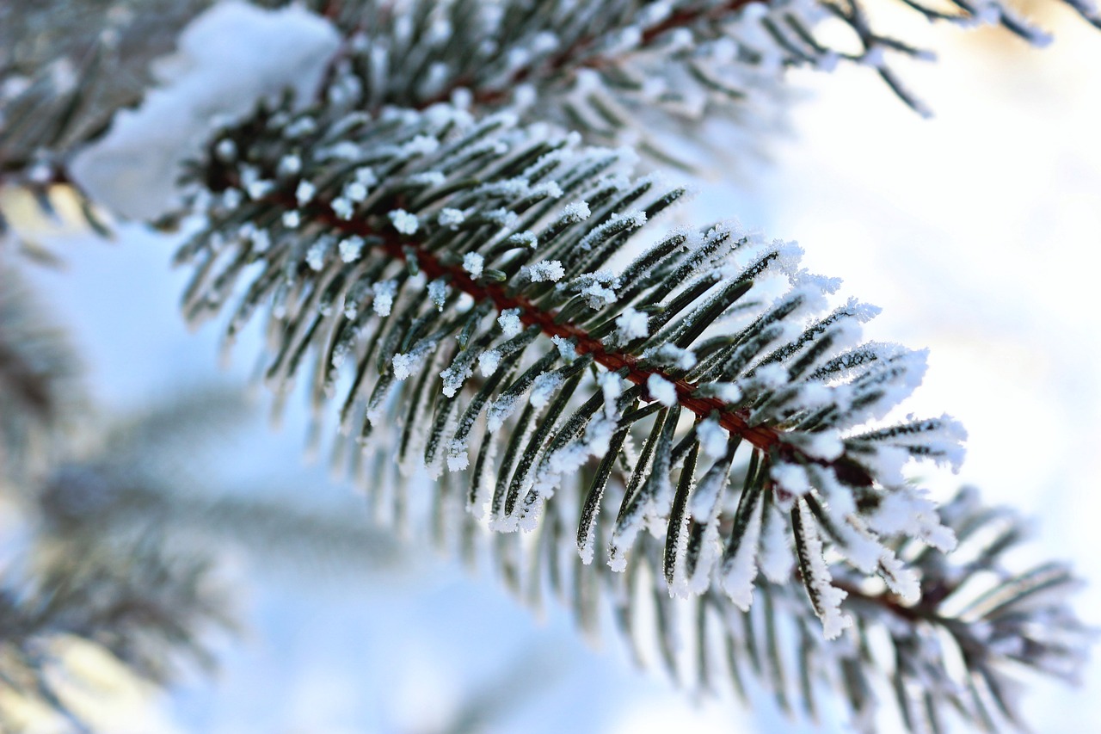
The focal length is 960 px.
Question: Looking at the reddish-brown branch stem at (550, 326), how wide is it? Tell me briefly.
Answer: Around 0.3 centimeters, I'd say.

